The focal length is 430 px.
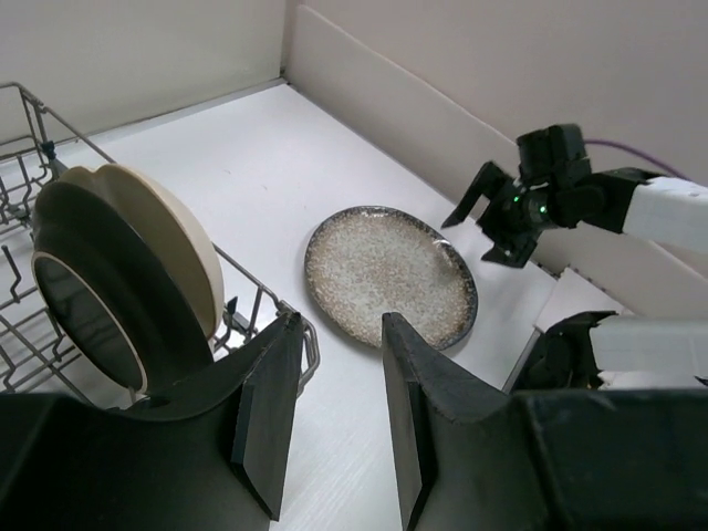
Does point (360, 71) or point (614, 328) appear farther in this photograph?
point (360, 71)

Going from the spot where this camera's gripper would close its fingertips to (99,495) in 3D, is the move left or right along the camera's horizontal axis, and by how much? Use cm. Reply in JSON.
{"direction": "left", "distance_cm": 1.8}

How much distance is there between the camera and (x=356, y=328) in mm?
586

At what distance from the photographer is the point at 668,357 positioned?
1.455ft

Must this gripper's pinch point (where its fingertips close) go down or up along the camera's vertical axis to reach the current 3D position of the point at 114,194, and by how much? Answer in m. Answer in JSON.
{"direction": "up", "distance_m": 0.076}

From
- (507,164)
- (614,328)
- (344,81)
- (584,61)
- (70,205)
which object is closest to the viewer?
(70,205)

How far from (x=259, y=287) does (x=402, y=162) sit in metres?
0.608

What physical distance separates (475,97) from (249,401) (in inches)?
31.50

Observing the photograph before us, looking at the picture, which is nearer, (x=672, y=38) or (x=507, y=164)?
(x=672, y=38)

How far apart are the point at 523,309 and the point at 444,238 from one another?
0.583 ft

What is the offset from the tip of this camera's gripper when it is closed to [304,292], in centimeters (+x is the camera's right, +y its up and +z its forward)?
(-6.8, -1.3, 46.1)

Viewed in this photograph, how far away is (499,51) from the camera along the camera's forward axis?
2.323 ft

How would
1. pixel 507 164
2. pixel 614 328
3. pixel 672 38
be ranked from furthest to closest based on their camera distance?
pixel 507 164 → pixel 672 38 → pixel 614 328

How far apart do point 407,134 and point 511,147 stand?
215mm

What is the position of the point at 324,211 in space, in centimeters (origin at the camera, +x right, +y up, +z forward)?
(-5.4, 10.0, 72.6)

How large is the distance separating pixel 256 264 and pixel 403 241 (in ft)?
0.815

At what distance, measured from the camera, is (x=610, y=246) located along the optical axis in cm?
76.3

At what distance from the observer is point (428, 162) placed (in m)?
0.889

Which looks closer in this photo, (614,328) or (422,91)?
(614,328)

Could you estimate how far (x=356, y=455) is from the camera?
1.617 ft

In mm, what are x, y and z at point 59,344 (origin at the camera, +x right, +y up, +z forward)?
(-320, -78, 460)

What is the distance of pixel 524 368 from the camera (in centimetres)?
63.3

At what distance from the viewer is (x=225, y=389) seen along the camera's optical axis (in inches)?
3.14

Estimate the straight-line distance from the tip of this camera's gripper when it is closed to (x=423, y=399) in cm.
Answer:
7.7

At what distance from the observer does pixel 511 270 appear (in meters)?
0.776

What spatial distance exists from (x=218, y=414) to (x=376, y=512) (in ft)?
1.520

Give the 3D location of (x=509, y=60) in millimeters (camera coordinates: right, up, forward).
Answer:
(250, 347, 706)
